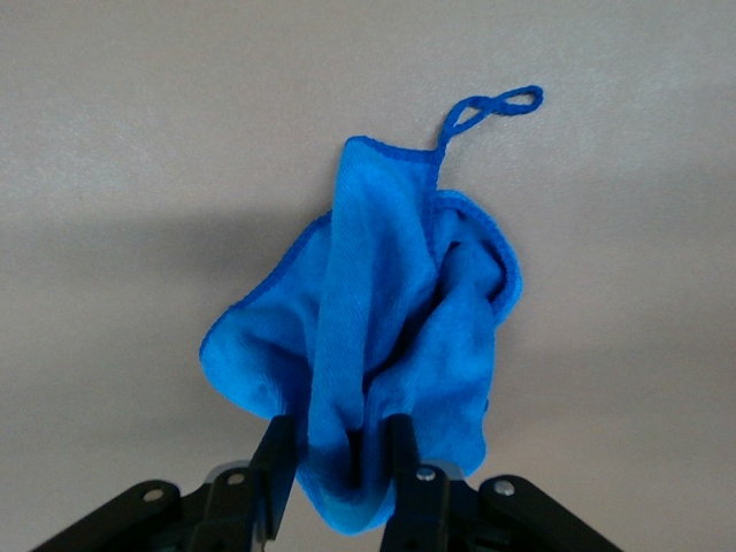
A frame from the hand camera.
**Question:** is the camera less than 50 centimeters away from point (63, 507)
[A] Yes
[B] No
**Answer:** [A] Yes

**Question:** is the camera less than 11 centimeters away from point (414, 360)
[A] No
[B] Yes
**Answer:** [A] No

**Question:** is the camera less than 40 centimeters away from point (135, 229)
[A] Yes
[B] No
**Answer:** [A] Yes

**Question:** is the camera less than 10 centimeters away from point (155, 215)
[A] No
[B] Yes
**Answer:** [A] No

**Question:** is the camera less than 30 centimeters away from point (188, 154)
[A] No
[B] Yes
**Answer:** [B] Yes

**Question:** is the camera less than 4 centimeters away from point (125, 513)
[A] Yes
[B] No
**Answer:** [B] No

